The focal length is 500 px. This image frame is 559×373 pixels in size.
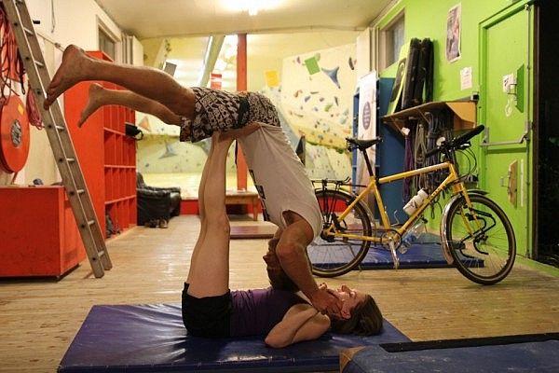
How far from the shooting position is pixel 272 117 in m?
2.43

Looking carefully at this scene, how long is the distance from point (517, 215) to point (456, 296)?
53.0 inches

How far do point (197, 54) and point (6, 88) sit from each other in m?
5.54

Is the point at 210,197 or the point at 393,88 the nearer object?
the point at 210,197

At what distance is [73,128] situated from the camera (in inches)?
204

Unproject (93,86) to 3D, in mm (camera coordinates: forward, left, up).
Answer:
(2520, 932, 502)

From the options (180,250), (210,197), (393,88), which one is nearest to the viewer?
(210,197)

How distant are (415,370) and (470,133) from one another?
2.43m

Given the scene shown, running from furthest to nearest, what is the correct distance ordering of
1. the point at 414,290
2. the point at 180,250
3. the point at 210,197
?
the point at 180,250
the point at 414,290
the point at 210,197

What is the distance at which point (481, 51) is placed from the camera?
464cm

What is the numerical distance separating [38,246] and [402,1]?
18.1 feet

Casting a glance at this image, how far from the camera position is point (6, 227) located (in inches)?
139

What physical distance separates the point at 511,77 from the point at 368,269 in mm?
1991

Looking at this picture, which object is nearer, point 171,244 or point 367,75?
point 171,244

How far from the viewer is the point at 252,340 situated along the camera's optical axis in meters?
2.14

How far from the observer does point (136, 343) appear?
210cm

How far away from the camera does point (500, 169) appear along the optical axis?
4363mm

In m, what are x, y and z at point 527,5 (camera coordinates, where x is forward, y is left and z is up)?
(3.88, -1.92, 1.40)

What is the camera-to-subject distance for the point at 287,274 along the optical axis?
2260 millimetres

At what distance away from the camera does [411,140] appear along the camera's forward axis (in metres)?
5.98

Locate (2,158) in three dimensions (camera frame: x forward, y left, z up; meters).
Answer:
(3.68, 2.03, 0.20)

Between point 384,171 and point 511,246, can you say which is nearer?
point 511,246

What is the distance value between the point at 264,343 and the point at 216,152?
86 cm
